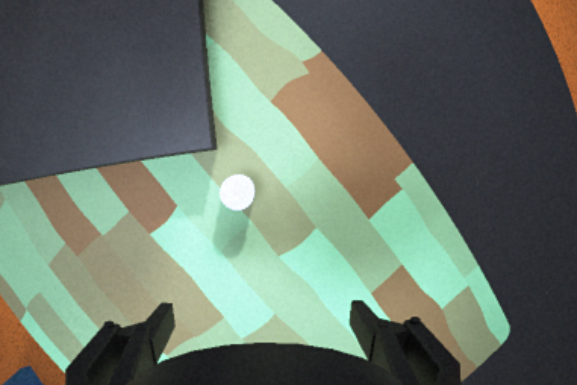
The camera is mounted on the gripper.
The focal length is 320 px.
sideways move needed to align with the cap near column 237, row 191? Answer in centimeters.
1.6 cm to the left.

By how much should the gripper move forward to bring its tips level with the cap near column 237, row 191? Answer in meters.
0.069 m.

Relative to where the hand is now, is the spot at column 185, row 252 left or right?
Left.

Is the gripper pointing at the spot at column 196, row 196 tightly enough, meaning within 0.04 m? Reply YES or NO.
NO.

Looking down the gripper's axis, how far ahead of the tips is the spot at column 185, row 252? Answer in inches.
3.4 in.

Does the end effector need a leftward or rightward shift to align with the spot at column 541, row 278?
Right.

